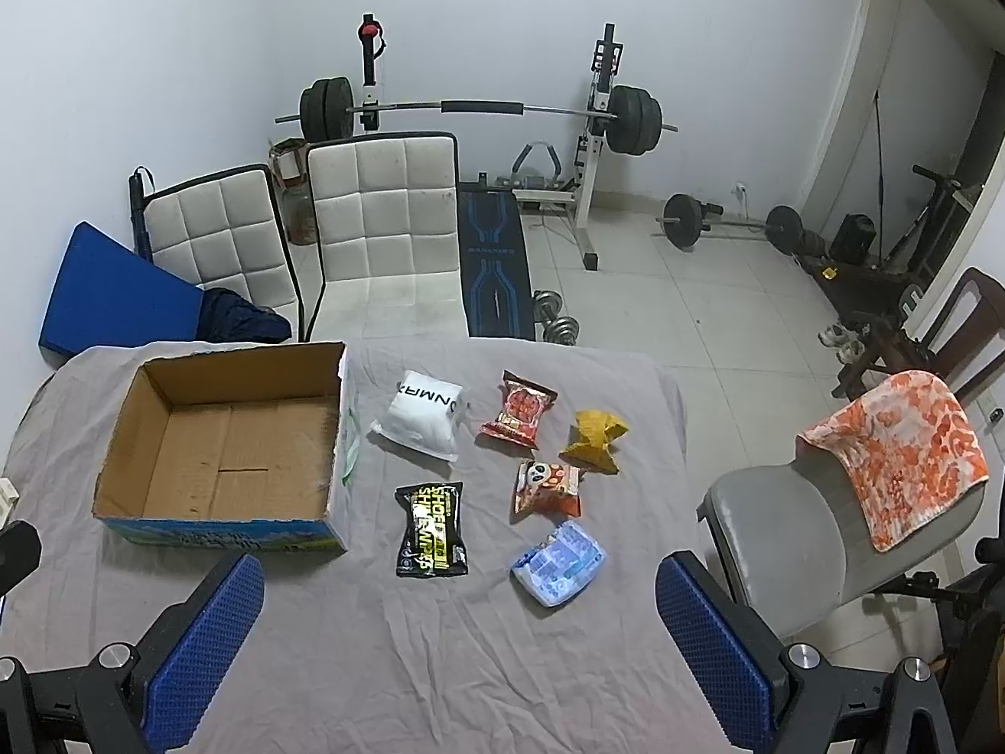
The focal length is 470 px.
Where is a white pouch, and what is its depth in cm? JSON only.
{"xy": [423, 414], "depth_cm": 62.0}
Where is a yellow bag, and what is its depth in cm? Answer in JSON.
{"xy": [595, 440], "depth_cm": 60.6}
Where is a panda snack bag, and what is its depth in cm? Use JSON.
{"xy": [545, 489], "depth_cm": 57.0}
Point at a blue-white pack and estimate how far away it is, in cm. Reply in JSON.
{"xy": [559, 563], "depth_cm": 52.9}
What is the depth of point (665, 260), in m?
2.129
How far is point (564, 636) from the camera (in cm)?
50.1
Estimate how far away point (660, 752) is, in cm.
41.3
